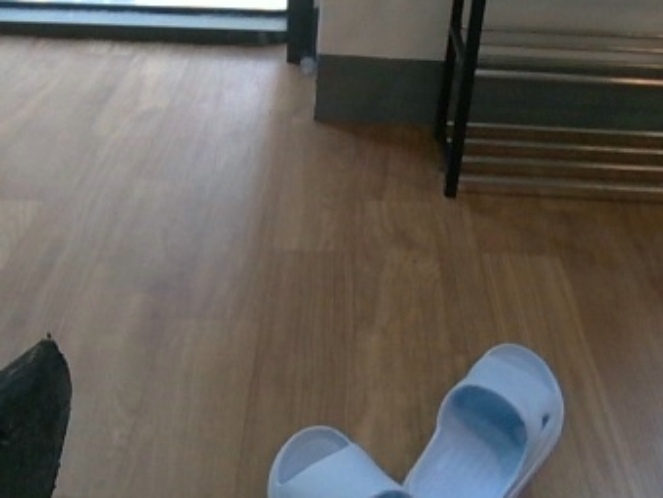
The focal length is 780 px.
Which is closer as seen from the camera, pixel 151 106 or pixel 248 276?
pixel 248 276

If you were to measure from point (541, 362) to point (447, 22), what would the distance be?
0.634 meters

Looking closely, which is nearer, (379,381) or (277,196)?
(379,381)

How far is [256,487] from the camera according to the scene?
0.707 m

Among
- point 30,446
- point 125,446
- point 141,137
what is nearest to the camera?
point 30,446

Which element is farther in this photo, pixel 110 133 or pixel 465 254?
pixel 110 133

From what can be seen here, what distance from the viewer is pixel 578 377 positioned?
823 millimetres

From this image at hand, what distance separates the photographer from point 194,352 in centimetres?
83.3

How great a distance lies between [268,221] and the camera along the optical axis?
1044 mm

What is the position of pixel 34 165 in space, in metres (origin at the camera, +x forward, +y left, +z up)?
(1.149, 0.447, 0.126)

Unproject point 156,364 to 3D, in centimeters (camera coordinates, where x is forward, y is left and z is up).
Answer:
(81.8, 18.3, -12.0)

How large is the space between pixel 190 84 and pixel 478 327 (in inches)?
30.75

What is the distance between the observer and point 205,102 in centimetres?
135.1

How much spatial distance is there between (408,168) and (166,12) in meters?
0.790

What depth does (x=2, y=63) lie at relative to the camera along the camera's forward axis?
4.837ft

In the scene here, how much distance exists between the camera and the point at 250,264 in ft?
3.159

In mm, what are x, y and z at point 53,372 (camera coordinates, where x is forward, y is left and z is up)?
(94, 34, -15)

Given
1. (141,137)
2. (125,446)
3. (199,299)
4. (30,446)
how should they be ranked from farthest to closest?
(141,137) > (199,299) > (125,446) > (30,446)

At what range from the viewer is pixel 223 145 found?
122.2cm

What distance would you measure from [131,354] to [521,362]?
15.72 inches

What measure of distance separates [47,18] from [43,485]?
5.620 ft

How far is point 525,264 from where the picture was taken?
0.982m

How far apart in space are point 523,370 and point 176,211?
0.530 m
